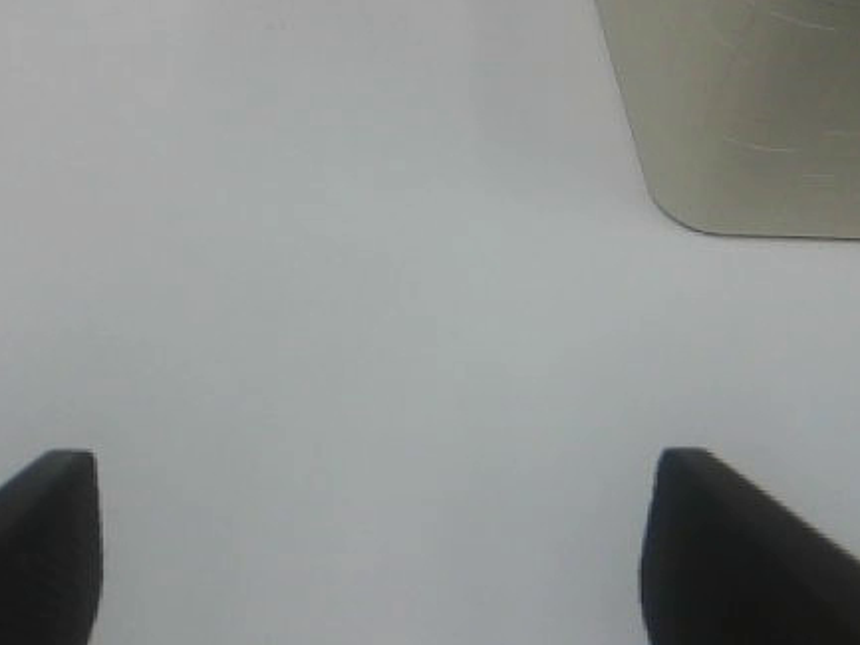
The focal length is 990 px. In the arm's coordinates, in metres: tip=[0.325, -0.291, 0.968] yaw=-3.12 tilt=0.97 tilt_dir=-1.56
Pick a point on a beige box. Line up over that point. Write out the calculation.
Beige box: pixel (811, 42)
Where the gripper would land: below the picture
Gap right in the picture ≈ 0.173 m
Gap up in the picture ≈ 0.236 m
Picture right, in the arm's axes = (cos(yaw), sin(yaw)) = (cos(-3.12), sin(-3.12)) = (-1.000, -0.022)
Picture up, in the arm's axes = (-sin(yaw), cos(yaw)) = (0.022, -1.000)
Move = gap right · picture right + gap up · picture up = 0.173 · (-1.000, -0.022) + 0.236 · (0.022, -1.000) = (-0.168, -0.240) m
Target = tip + move = (0.325, -0.291) + (-0.168, -0.240) = (0.157, -0.531) m
Distance to move = √((-0.168)² + (-0.240)²) = 0.293 m
Lined up already (within 0.02 m)? 0.293 ≥ 0.02, so no
